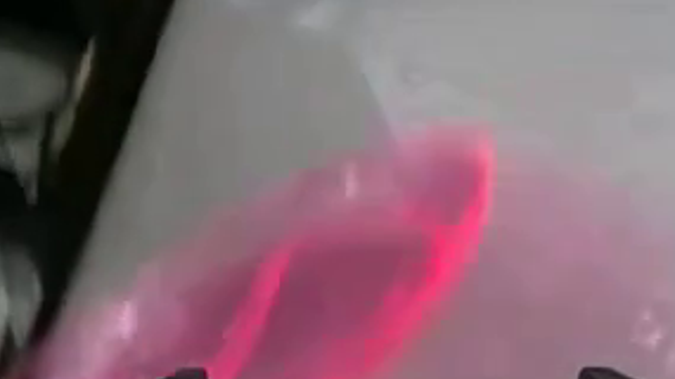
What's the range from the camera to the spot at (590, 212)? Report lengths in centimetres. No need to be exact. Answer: about 18 centimetres
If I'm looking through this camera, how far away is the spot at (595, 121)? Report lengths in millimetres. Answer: about 189 millimetres
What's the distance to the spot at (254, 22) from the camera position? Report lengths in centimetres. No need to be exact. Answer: about 37 centimetres
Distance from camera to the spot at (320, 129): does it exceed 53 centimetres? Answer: no
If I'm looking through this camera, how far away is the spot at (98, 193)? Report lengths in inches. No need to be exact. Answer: about 20 inches
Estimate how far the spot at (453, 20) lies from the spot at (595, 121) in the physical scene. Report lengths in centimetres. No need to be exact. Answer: about 7 centimetres
